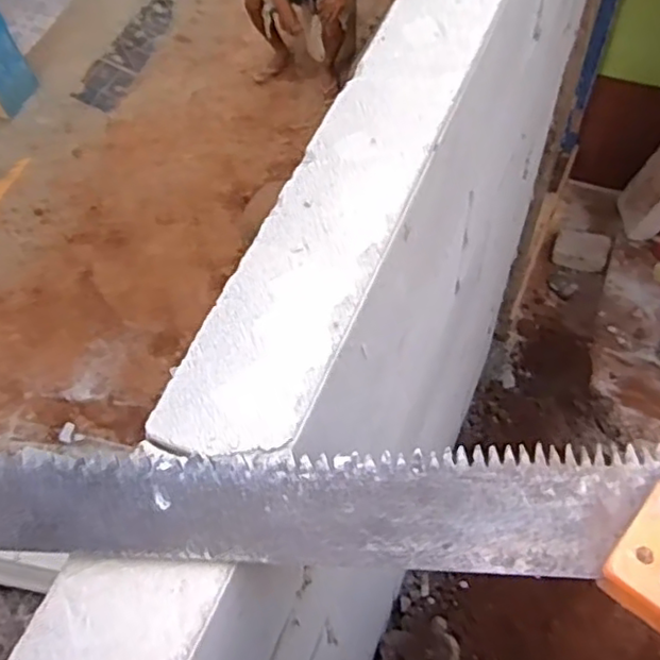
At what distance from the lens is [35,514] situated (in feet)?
1.064

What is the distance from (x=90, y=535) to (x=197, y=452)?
0.062 metres

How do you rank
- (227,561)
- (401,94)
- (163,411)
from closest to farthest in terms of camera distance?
(227,561), (163,411), (401,94)

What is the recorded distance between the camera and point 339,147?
0.445 meters

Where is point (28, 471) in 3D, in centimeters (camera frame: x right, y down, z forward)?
(-14.8, 7.0, 33.6)

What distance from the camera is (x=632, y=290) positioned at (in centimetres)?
250.6

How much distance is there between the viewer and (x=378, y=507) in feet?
1.060

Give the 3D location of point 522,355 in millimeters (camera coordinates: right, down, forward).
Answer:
(723, 99, 2508)

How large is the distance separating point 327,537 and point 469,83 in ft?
1.093

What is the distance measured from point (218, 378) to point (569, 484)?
18.9 cm

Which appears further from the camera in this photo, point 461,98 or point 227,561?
point 461,98

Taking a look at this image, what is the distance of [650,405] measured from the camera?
6.659 feet

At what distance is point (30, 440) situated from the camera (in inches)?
105.31

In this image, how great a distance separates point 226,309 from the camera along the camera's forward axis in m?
0.386

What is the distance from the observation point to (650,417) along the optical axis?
194.6cm

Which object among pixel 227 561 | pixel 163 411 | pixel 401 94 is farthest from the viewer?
pixel 401 94

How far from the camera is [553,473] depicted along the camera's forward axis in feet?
1.093

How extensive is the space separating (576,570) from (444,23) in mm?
390

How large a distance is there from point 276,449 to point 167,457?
0.055m

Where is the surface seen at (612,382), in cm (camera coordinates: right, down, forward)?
(88.8, 16.6, 207.7)

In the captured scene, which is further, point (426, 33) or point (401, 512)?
point (426, 33)

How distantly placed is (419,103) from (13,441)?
103.38 inches

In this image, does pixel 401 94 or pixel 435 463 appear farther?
pixel 401 94
